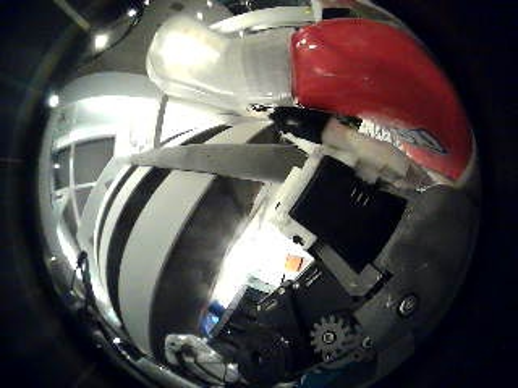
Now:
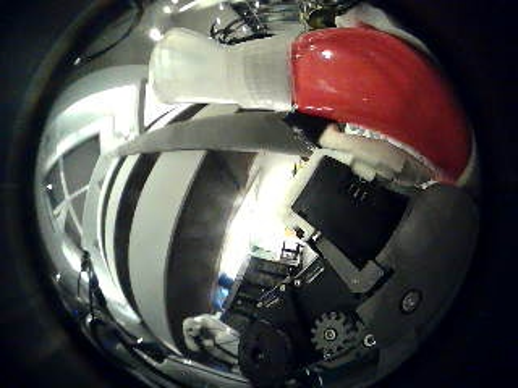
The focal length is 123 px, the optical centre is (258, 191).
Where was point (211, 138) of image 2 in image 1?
[220, 162]
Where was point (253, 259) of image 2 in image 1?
[249, 290]
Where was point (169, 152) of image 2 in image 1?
[179, 171]
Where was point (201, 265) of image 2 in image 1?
[194, 287]
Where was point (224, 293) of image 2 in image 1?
[213, 320]
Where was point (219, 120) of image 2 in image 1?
[230, 147]
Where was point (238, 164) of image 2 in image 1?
[244, 192]
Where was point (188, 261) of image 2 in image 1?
[181, 280]
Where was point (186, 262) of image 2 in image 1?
[179, 281]
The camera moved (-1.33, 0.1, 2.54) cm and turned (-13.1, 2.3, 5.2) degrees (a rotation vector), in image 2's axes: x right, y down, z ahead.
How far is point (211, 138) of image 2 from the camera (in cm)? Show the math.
Match in image 1: (220, 162)
Lens distortion: too large to triangulate
Estimated depth ≈ 179.5 cm
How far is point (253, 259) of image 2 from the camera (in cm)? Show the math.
Match in image 1: (249, 290)
Lens distortion: too large to triangulate
Estimated depth ≈ 369.0 cm
